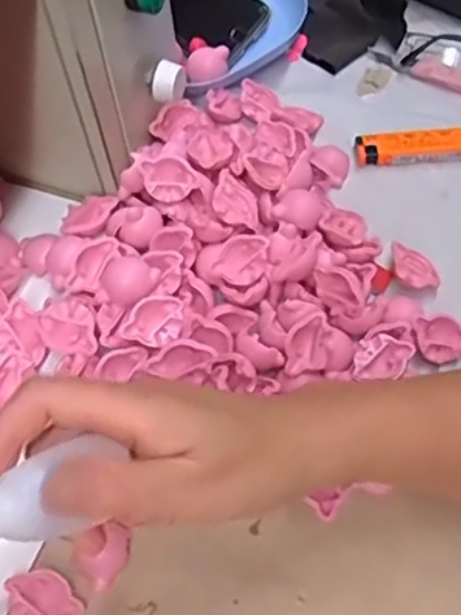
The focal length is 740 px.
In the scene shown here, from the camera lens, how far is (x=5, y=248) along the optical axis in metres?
0.465

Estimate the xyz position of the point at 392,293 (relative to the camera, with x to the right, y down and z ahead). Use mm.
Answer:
(100, -9, 444)

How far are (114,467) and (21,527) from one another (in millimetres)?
36

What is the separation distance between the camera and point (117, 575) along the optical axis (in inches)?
15.40

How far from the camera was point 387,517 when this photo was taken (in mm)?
397

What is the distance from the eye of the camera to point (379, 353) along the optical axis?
42.1cm

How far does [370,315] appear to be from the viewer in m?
0.433

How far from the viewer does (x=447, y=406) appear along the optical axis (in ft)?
1.126

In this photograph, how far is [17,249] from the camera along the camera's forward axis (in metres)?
0.471

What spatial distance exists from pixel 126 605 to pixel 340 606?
10.7cm

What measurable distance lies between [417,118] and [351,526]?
0.961 feet

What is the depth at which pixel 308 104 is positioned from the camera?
538 mm

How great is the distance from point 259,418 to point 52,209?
246mm

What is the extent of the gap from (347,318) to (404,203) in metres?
0.103

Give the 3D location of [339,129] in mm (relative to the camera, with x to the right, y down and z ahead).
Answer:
(81, -132, 531)

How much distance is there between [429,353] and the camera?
43.0 centimetres

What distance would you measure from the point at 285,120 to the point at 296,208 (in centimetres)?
8.8

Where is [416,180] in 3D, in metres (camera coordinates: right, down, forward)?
(0.129, -0.088, 0.498)
